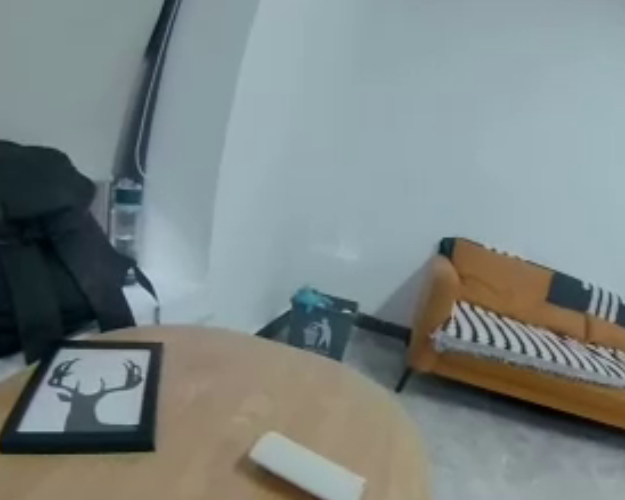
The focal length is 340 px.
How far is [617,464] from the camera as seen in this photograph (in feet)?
2.91

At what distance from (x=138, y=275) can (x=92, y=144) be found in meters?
0.38

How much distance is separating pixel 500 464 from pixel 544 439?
34.5 cm

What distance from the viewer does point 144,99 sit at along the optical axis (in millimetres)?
932

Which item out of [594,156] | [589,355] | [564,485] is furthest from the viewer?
[594,156]

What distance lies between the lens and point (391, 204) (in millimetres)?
1788

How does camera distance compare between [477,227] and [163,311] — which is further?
[477,227]

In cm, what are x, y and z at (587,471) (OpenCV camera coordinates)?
(103.9, 79.1, 85.5)

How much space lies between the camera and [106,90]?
2.696 feet

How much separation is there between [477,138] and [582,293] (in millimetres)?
968

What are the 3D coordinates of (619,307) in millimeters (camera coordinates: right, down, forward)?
(1622, 202, 1394)

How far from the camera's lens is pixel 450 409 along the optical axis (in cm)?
119.6

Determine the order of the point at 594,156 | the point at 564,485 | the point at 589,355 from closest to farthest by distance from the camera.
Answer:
the point at 564,485 → the point at 589,355 → the point at 594,156

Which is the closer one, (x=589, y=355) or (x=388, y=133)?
(x=589, y=355)

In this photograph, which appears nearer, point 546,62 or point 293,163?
point 293,163

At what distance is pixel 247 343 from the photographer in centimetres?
53.2

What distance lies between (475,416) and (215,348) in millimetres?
1160

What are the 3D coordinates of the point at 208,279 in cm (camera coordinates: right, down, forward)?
(-28.8, 7.5, 97.5)

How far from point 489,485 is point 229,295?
1027 millimetres

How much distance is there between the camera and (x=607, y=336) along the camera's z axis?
130.1 cm

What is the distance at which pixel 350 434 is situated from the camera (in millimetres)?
346

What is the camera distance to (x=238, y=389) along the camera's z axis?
0.41m

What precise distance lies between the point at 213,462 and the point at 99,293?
17.60 inches
